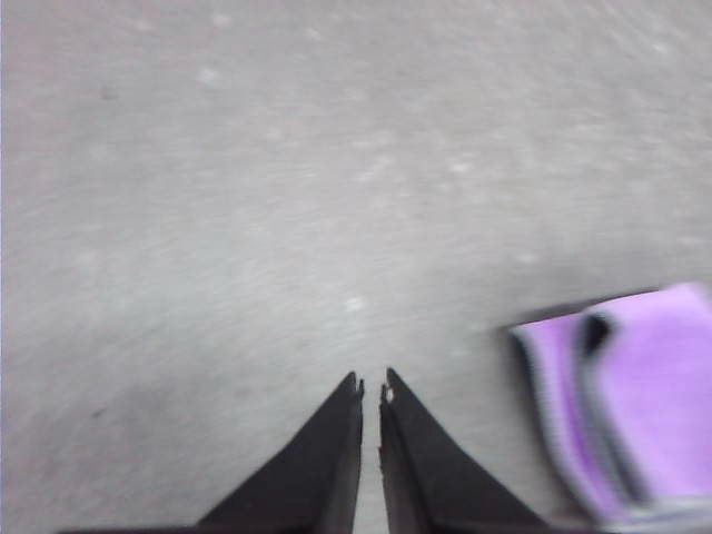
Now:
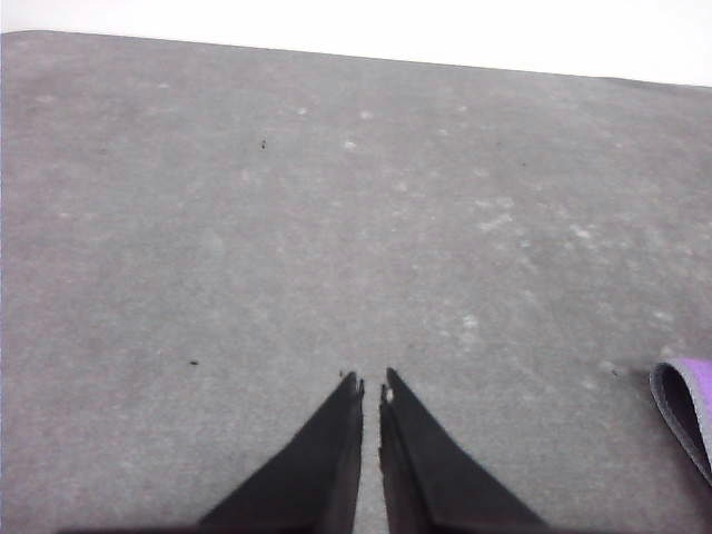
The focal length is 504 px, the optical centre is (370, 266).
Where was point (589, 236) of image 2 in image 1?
[464, 170]
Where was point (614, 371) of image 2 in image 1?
[479, 331]
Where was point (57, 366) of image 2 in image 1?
out of view
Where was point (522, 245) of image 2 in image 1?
[400, 197]
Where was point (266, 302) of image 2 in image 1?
[154, 331]
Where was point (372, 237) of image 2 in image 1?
[250, 219]
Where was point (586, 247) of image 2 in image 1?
[462, 186]
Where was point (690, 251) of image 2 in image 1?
[556, 170]
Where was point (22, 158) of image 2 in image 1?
out of view
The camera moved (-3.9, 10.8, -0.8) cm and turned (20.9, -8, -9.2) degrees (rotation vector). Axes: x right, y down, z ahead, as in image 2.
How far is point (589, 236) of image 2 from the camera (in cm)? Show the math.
In image 1: (464, 170)
Lens distortion: small
With the camera's turn undone = (464, 170) rotated by (-20.9, 8, 9.2) degrees = (540, 378)
Shift in y = 378 - 236 = 142 px
Pixels from centre = 378 - 266 = 112 px
Depth = (focal length * move down - pixels from centre * move ahead) / shift = (504 * 10.8 - 112 * (-0.8)) / 142 = (5443.2 - (-89.6)) / 142 = 5532.8 / 142 = 39.0 cm
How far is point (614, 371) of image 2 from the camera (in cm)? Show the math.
In image 1: (479, 331)
Lens distortion: small
With the camera's turn undone = (479, 331) rotated by (-20.9, 8, 9.2) degrees = (546, 571)
Shift in y = 571 - 371 = 200 px
Pixels from centre = 571 - 266 = 305 px
Depth = (focal length * move down - pixels from centre * move ahead) / shift = (504 * 10.8 - 305 * (-0.8)) / 200 = (5443.2 - (-244)) / 200 = 5687.2 / 200 = 28.4 cm
